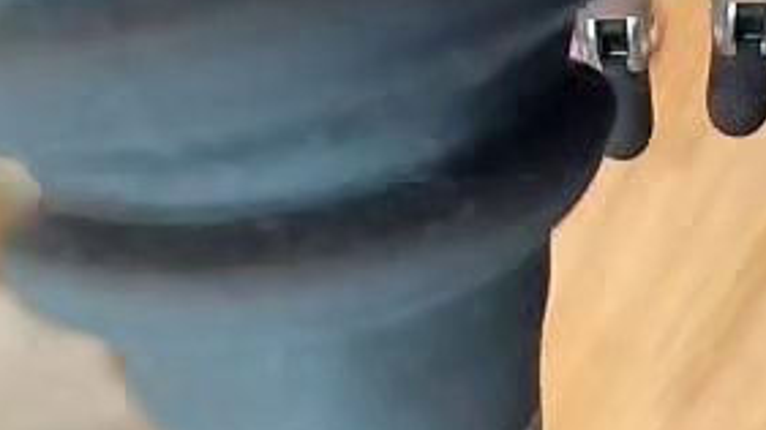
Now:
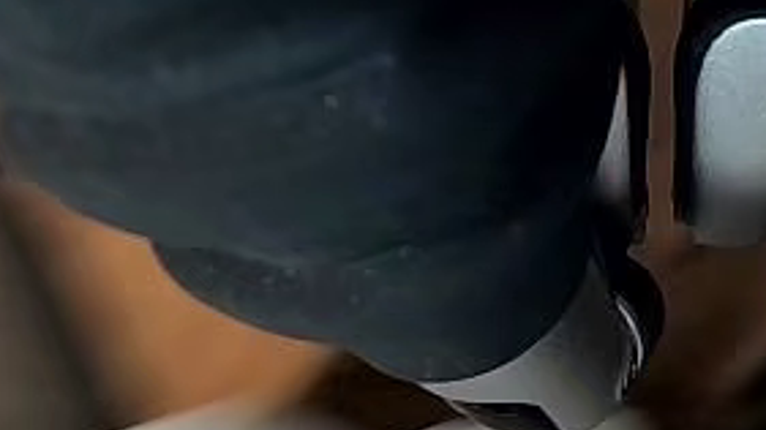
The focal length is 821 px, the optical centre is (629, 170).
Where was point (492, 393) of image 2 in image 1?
on the gripper
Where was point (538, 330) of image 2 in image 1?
on the gripper
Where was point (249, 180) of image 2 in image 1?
on the gripper
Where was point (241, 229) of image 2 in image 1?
on the gripper
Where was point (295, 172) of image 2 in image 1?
on the gripper
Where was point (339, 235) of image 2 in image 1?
on the gripper
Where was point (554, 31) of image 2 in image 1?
on the gripper
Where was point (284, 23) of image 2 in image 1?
on the gripper
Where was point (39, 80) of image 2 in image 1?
on the gripper
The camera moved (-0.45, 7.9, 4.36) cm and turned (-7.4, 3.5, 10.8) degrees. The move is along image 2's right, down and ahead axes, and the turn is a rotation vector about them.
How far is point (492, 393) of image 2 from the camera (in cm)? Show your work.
Same point in image 1: it moves with the camera, so can't triangulate
Estimated depth: about 8.4 cm
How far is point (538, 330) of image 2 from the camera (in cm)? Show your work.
Same point in image 1: it moves with the camera, so can't triangulate
Estimated depth: about 7.9 cm
